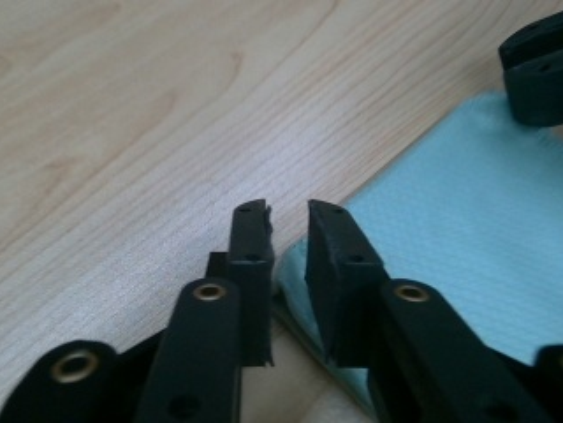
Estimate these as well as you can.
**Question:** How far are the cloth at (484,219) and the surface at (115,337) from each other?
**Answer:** Around 0.126 m, point to point.

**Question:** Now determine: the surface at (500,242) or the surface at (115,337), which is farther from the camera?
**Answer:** It would be the surface at (500,242).

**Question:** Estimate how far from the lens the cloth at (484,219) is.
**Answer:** Its depth is about 0.137 m.

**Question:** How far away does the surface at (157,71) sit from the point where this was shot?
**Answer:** That's 0.152 m.

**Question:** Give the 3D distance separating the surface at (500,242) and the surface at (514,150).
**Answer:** About 0.039 m, straight-line.

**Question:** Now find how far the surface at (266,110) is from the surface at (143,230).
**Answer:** Approximately 0.066 m.

